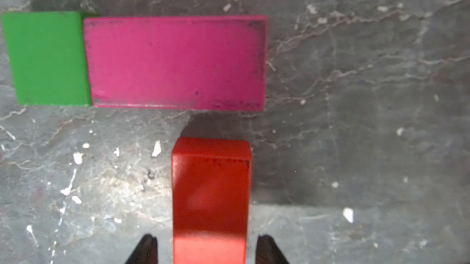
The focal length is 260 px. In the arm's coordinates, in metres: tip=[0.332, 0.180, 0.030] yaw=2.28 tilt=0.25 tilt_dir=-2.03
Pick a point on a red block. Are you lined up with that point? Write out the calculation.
Red block: at (212, 163)
Spot straight below the gripper: (213, 246)
Error right in the picture ≈ 0.000 m
Error up in the picture ≈ 0.032 m
Picture right, in the arm's axes = (cos(yaw), sin(yaw)) = (cos(2.28), sin(2.28)) = (-0.651, 0.759)
Picture up, in the arm's axes = (-sin(yaw), cos(yaw)) = (-0.759, -0.651)
Move = error right × picture right + error up × picture up = 0.000 × (-0.651, 0.759) + 0.032 × (-0.759, -0.651) = (-0.024, -0.021) m
Goal = tip + move = (0.332, 0.180) + (-0.024, -0.021) = (0.308, 0.159) m
Distance to move = √((-0.024)² + (-0.021)²) = 0.032 m
Lined up (within 0.02 m)? 0.032 ≥ 0.02, so no
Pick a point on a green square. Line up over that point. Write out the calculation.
Green square: at (45, 45)
Spot straight below the gripper: (213, 246)
Error right in the picture ≈ -0.058 m
Error up in the picture ≈ 0.067 m
Picture right, in the arm's axes = (cos(yaw), sin(yaw)) = (cos(2.28), sin(2.28)) = (-0.651, 0.759)
Picture up, in the arm's axes = (-sin(yaw), cos(yaw)) = (-0.759, -0.651)
Move = error right × picture right + error up × picture up = -0.058 × (-0.651, 0.759) + 0.067 × (-0.759, -0.651) = (-0.013, -0.088) m
Goal = tip + move = (0.332, 0.180) + (-0.013, -0.088) = (0.319, 0.092) m
Distance to move = √((-0.013)² + (-0.088)²) = 0.089 m
Lined up already (within 0.02 m)? 0.089 ≥ 0.02, so no
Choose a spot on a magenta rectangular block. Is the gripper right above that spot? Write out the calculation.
Magenta rectangular block: at (173, 61)
Spot straight below the gripper: (213, 246)
Error right in the picture ≈ -0.014 m
Error up in the picture ≈ 0.062 m
Picture right, in the arm's axes = (cos(yaw), sin(yaw)) = (cos(2.28), sin(2.28)) = (-0.651, 0.759)
Picture up, in the arm's axes = (-sin(yaw), cos(yaw)) = (-0.759, -0.651)
Move = error right × picture right + error up × picture up = -0.014 × (-0.651, 0.759) + 0.062 × (-0.759, -0.651) = (-0.038, -0.051) m
Goal = tip + move = (0.332, 0.180) + (-0.038, -0.051) = (0.294, 0.129) m
Distance to move = √((-0.038)² + (-0.051)²) = 0.064 m
Lined up (within 0.02 m)? 0.064 ≥ 0.02, so no
